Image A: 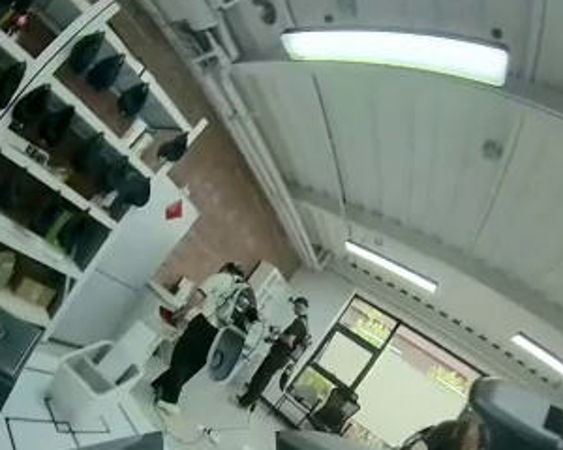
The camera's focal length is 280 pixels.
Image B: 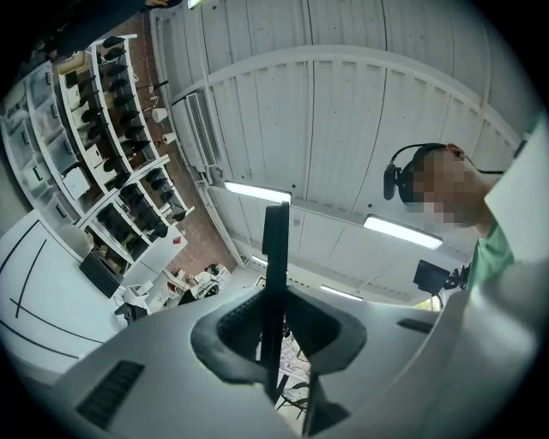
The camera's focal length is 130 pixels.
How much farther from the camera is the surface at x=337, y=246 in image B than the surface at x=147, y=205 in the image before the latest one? 0.52 m
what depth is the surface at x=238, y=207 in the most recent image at 3.29 m
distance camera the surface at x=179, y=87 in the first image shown 2.59 m
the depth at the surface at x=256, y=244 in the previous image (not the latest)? 4.37 m
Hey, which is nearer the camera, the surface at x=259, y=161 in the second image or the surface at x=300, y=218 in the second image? the surface at x=259, y=161 in the second image
